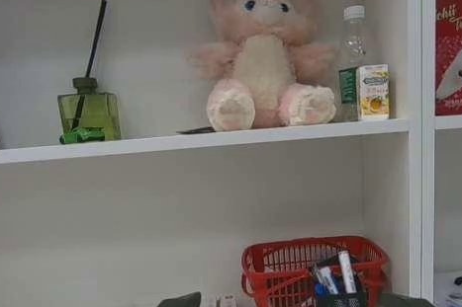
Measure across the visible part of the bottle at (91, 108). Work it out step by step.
Physical size ≈ 9.9 cm
Opposite edges: (60, 111), (117, 107)
Size in pixels = sqrt((117 - 60)^2 + (111 - 107)^2) = 57 px
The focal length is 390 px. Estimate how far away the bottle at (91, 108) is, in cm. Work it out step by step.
Depth = focal length * physical size / size in pixels = 390 * 9.9 / 57 = 67.7 cm
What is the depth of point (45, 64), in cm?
71.2
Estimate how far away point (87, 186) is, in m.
0.762
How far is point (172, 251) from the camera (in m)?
0.798
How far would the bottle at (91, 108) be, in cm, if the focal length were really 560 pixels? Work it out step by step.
Depth = focal length * physical size / size in pixels = 560 * 9.9 / 57 = 97.3 cm
